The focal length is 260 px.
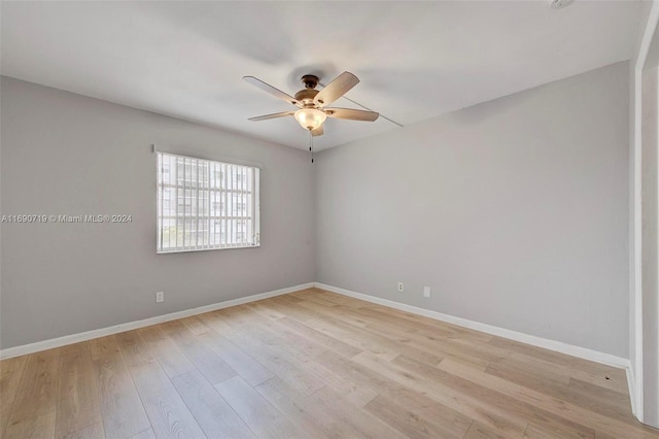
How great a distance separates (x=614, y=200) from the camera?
2.25 metres

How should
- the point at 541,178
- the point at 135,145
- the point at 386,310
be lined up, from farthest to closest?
the point at 386,310 > the point at 135,145 > the point at 541,178

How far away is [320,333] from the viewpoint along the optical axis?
292 cm

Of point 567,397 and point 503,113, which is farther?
point 503,113

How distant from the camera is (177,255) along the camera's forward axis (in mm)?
3418

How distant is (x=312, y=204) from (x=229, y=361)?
315 centimetres

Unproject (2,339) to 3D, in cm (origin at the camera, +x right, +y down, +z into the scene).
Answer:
(-294, 108, 236)

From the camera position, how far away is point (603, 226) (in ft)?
7.53

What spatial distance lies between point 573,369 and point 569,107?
90.9 inches

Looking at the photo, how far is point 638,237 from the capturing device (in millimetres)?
1690

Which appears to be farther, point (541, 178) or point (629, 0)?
point (541, 178)

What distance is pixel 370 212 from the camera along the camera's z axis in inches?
162

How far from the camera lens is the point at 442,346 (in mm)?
2594

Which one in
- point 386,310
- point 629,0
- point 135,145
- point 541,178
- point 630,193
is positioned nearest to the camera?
point 629,0

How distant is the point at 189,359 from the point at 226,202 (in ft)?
7.12

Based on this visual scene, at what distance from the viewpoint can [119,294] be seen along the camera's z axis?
297 cm

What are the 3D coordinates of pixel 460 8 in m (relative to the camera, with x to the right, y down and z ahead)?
(0.83, -1.33, 1.65)

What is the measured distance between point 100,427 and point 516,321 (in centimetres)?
354

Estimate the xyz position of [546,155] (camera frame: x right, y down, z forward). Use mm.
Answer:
(2123, -630, 2568)

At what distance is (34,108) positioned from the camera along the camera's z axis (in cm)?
252

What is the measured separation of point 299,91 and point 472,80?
65.0 inches

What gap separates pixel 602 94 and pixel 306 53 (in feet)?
8.48

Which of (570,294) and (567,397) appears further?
(570,294)
